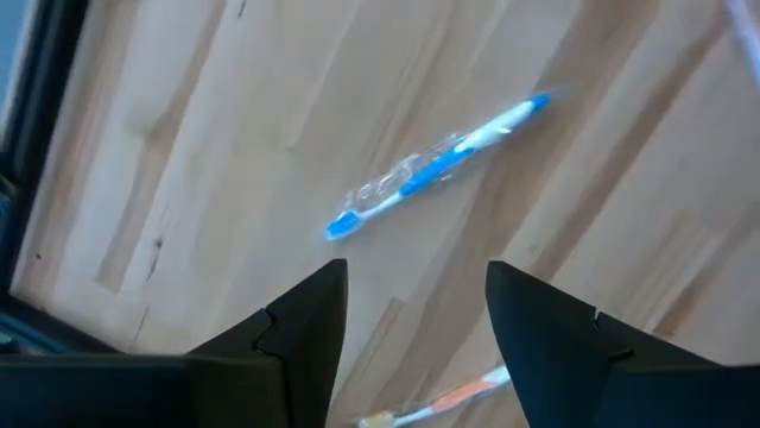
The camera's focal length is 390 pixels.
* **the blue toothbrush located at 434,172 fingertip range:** 180 millimetres.
